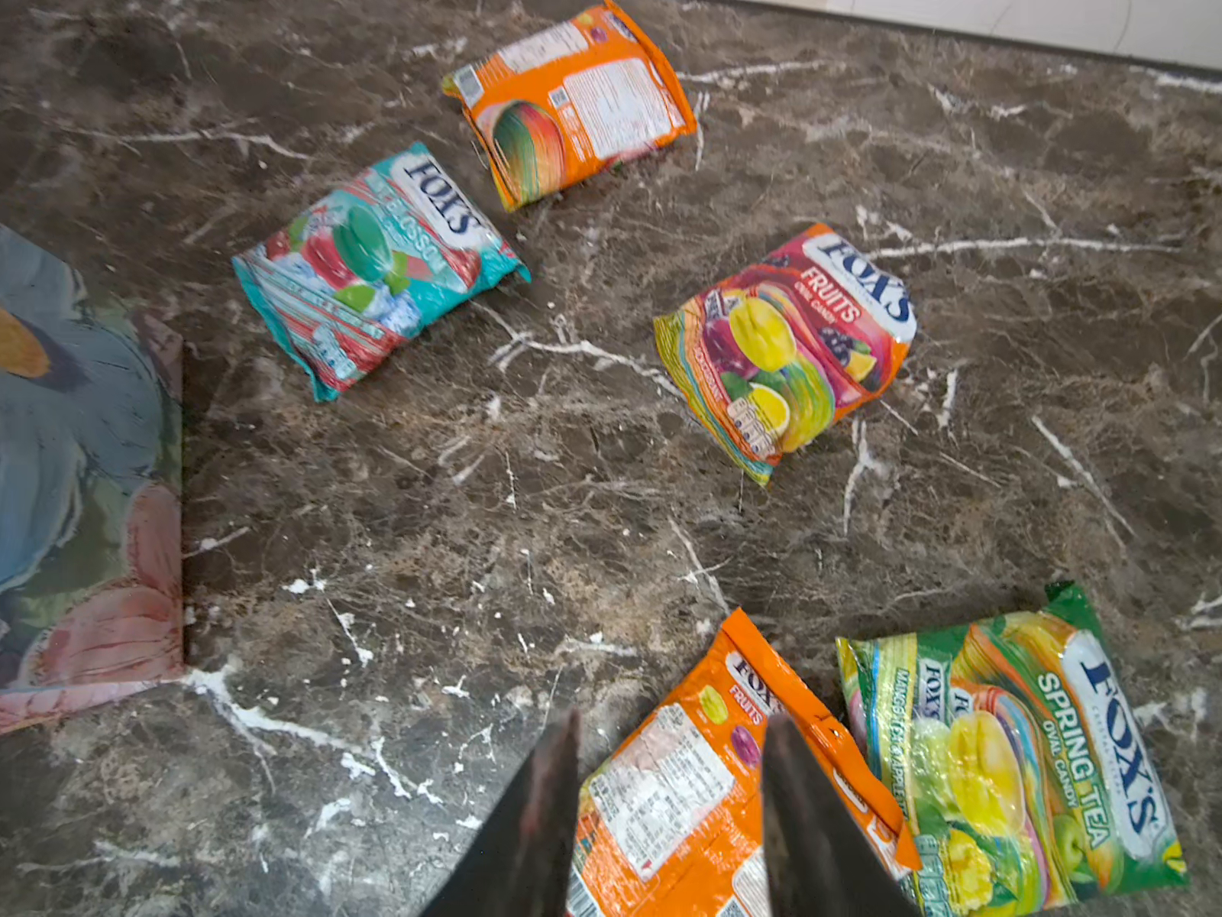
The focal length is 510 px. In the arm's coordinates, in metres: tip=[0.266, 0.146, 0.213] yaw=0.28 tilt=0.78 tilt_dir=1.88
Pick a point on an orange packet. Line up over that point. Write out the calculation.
Orange packet: at (674, 801)
Going straight down, the gripper lands at: (673, 669)
Error right in the picture ≈ 0.000 m
Error up in the picture ≈ -0.053 m
Picture right, in the arm's axes = (cos(yaw), sin(yaw)) = (cos(0.28), sin(0.28)) = (0.961, 0.276)
Picture up, in the arm's axes = (-sin(yaw), cos(yaw)) = (-0.276, 0.961)
Move = error right × picture right + error up × picture up = 0.000 × (0.961, 0.276) + (-0.053) × (-0.276, 0.961) = (0.015, -0.051) m
New position = tip + move = (0.266, 0.146) + (0.015, -0.051) = (0.281, 0.095) m
Distance to move = √(0.015² + (-0.051)²) = 0.053 m
Lined up before the move (within 0.02 m)? 0.053 ≥ 0.02, so no
